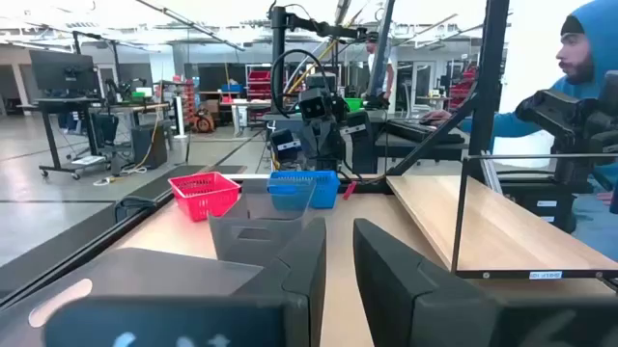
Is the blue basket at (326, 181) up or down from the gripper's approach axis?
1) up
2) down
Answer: 2
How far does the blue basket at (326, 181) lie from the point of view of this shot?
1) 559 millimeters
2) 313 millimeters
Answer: 1
